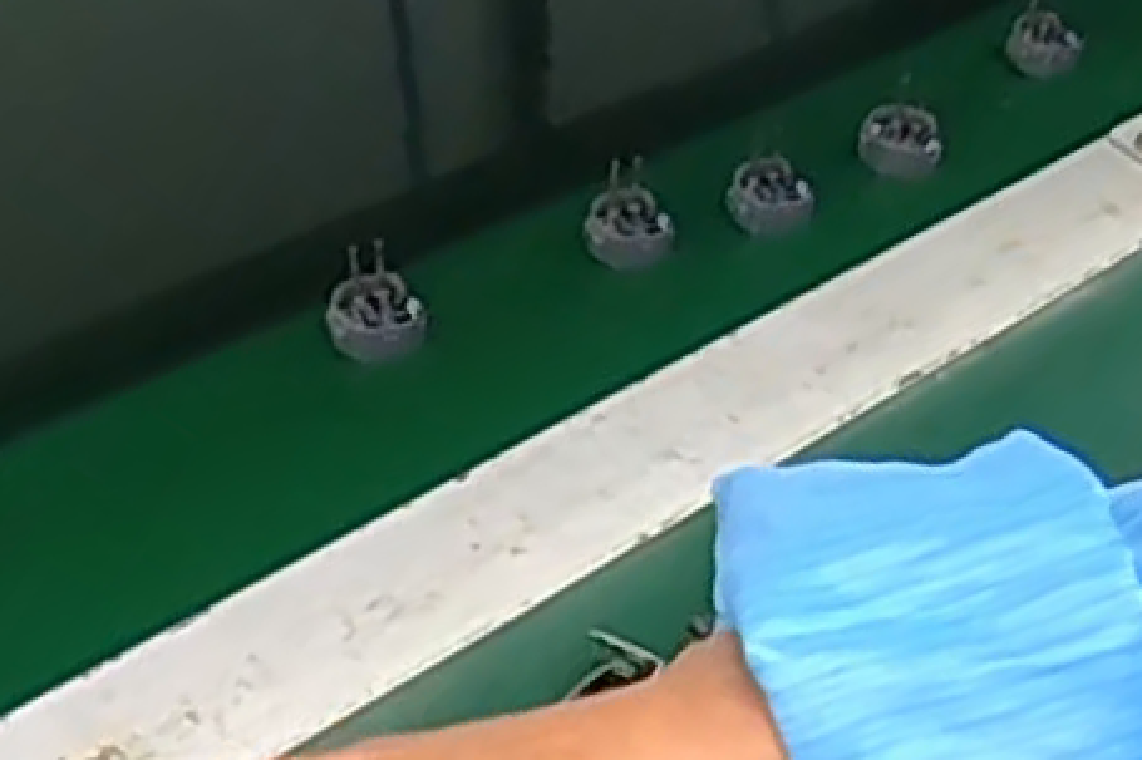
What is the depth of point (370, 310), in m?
0.50
